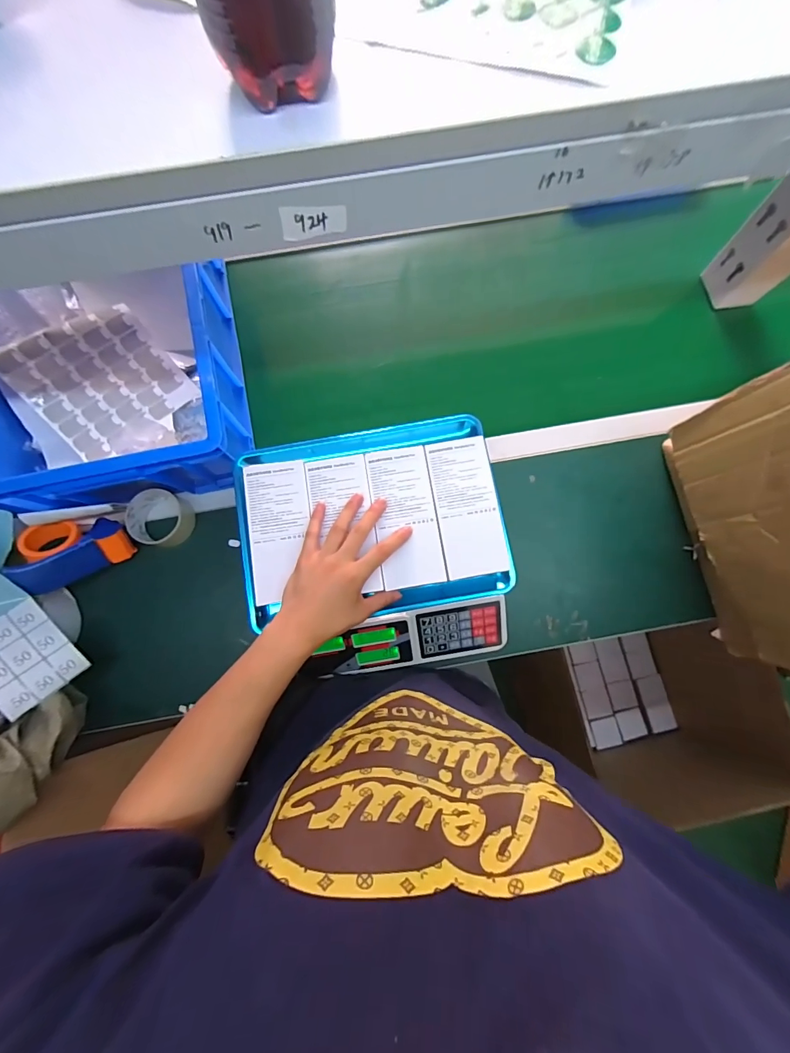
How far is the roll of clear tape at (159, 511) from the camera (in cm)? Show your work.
Opposite edges: (123, 518), (195, 518)
Real size: about 11.0 cm
Size in the image = 195 - 123 = 72 px
Focal length: about 410 px
Depth = focal length * real size / size in the image = 410 * 11.0 / 72 = 62.6 cm
